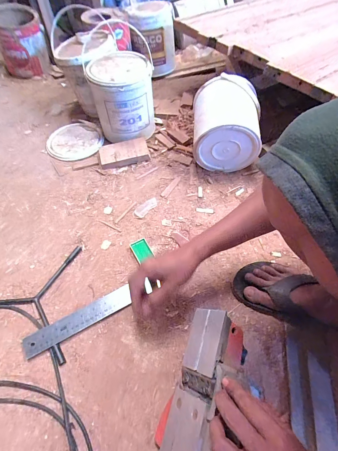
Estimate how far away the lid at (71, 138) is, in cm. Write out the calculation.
Edges: (46, 151), (102, 132)
True size ≈ 18.6 cm
Size in the image = √((102 − 46)² + (151 − 132)²) = 59 px
Focal length ≈ 250 px
Depth = focal length × true size / size in the image = 250 × 18.6 / 59 = 78.8 cm
